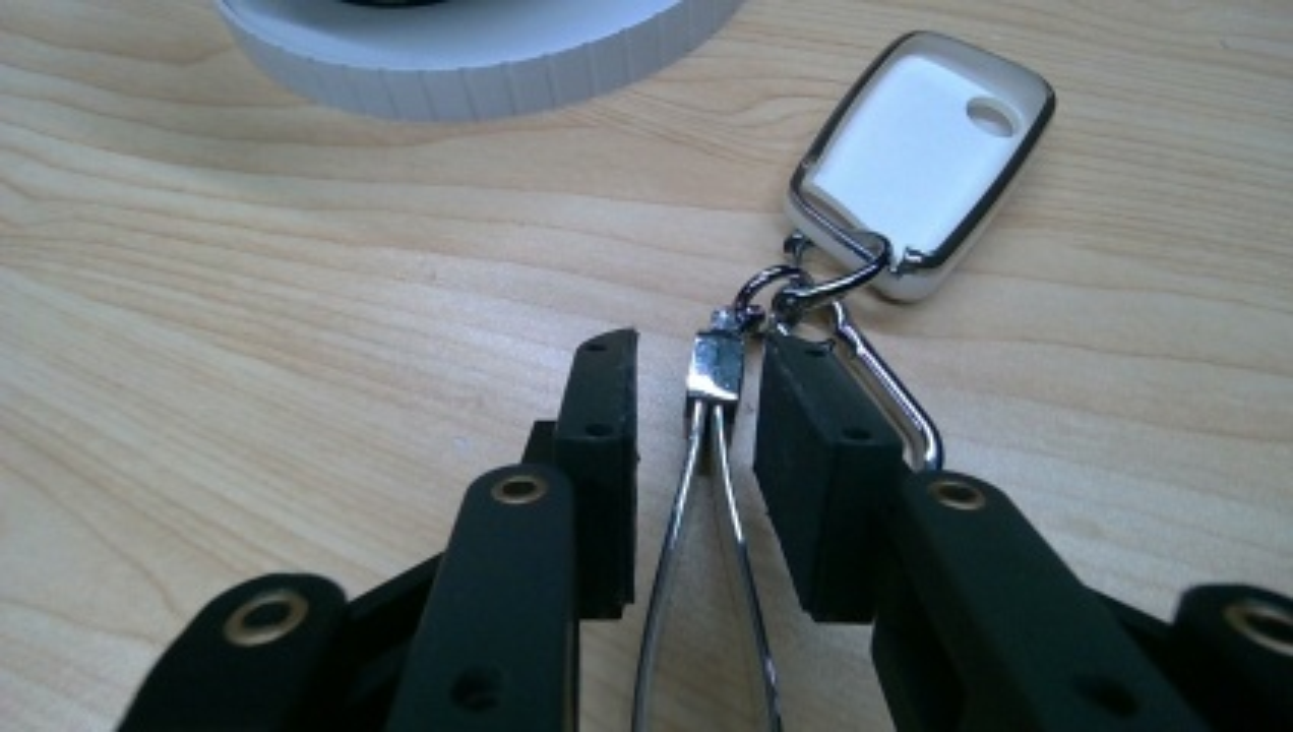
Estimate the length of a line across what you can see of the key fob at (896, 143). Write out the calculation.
True size ≈ 3.8 cm
Edges: (838, 107), (993, 205)
Apparent size = √((993 − 838)² + (205 − 107)²) = 183 px
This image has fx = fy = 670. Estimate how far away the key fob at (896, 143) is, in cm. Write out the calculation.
Distance = focal length × true size / apparent size = 670 × 3.8 / 183 = 13.9 cm
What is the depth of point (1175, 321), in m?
0.132
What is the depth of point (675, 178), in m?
0.156
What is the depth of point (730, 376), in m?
0.098
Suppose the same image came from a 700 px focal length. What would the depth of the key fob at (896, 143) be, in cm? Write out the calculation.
Distance = focal length × true size / apparent size = 700 × 3.8 / 183 = 14.5 cm
